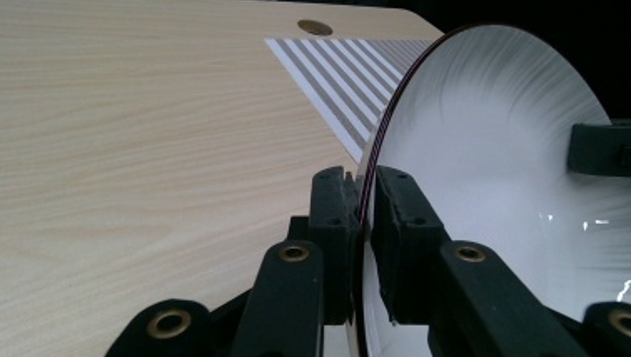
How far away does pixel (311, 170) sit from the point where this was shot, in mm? 293 mm, roughly.
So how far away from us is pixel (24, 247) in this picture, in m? Somewhere near 0.199 m.
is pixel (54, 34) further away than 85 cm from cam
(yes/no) no
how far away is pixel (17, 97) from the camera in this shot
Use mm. Roughly 277 mm from the viewpoint.
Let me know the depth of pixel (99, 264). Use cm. Close to 20.2 cm.
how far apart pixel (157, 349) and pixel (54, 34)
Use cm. That's roughly 40.1 cm.
